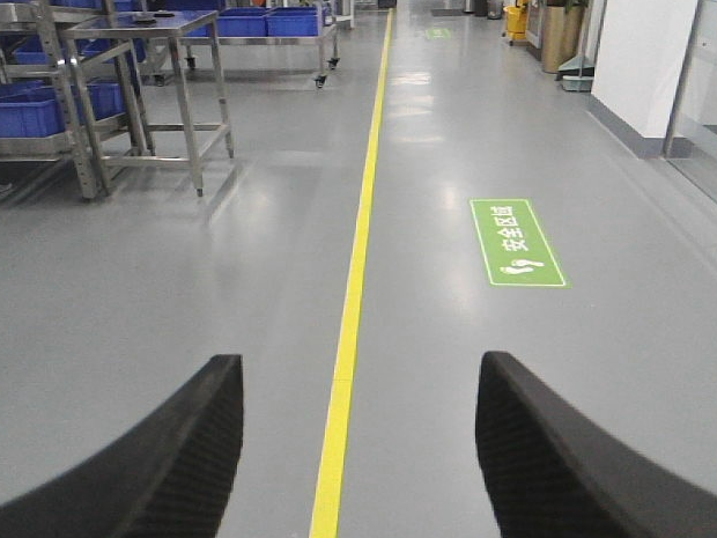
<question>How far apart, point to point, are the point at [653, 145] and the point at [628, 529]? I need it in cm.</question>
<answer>355.6 centimeters.</answer>
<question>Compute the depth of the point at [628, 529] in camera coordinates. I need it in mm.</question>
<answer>63 millimeters.</answer>
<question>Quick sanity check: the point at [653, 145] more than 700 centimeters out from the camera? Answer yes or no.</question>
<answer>No.</answer>
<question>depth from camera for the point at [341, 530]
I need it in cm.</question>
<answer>123.8 centimeters.</answer>
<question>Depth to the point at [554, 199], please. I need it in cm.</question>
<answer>271.7 centimeters.</answer>
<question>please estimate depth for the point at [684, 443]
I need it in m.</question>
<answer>1.432 meters.</answer>
